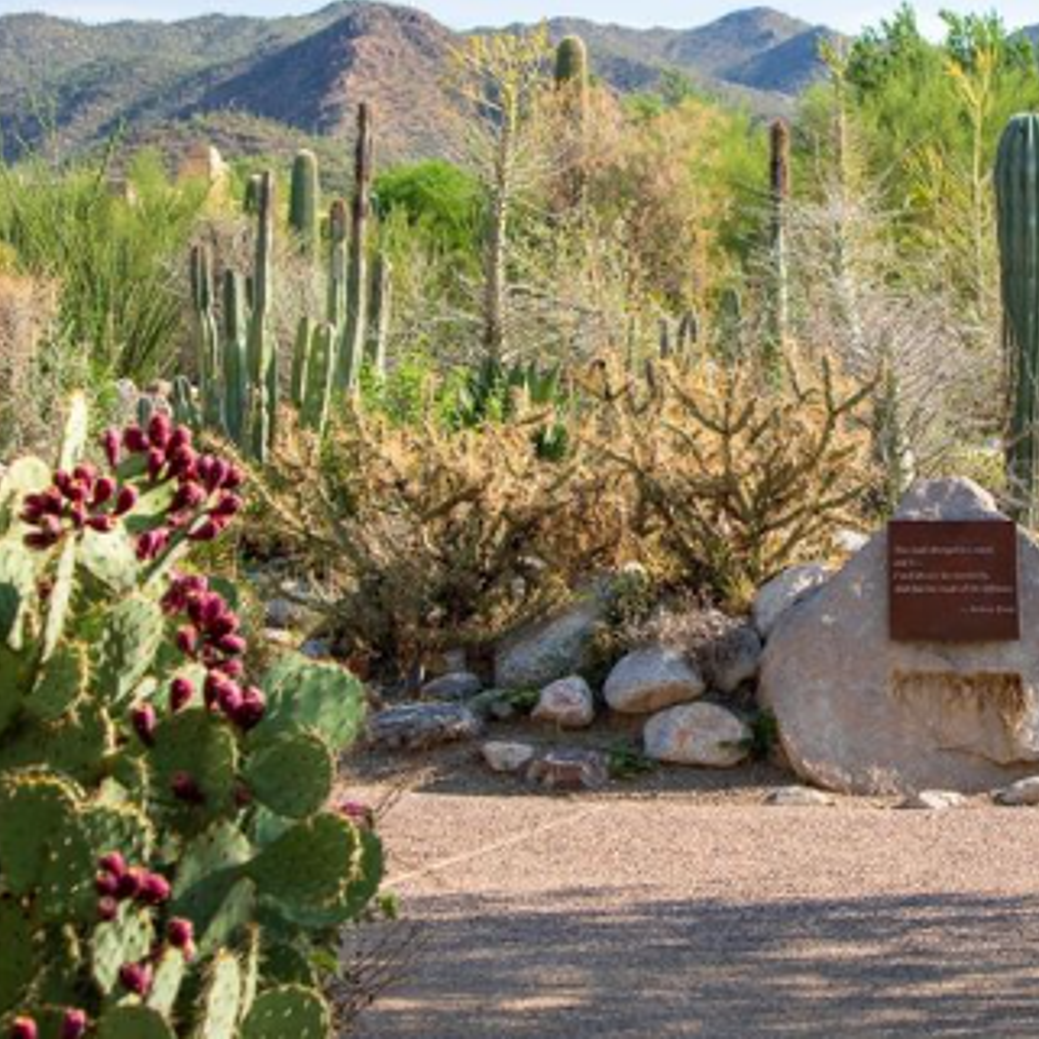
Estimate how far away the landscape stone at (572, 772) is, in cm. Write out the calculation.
Endpoints: (526, 771), (609, 770)
Real span ≈ 32.5 cm
Span in the image = √((609 − 526)² + (771 − 770)²) = 83 px
Focal length ≈ 2190 px
Distance = focal length × real span / span in the image = 2190 × 32.5 / 83 = 857.5 cm
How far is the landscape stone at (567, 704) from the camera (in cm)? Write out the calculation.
Endpoints: (532, 708), (596, 708)
Real span ≈ 26.9 cm
Span in the image = 596 − 532 = 64 px
Distance = focal length × real span / span in the image = 2190 × 26.9 / 64 = 920.5 cm
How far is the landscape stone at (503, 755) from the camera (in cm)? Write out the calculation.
Endpoints: (478, 752), (535, 756)
Real span ≈ 22.5 cm
Span in the image = √((535 − 478)² + (756 − 752)²) = 57 px
Distance = focal length × real span / span in the image = 2190 × 22.5 / 57 = 864.5 cm
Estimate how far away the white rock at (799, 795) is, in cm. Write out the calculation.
Endpoints: (765, 798), (833, 800)
Real span ≈ 26.2 cm
Span in the image = √((833 − 765)² + (800 − 798)²) = 68 px
Distance = focal length × real span / span in the image = 2190 × 26.2 / 68 = 843.8 cm
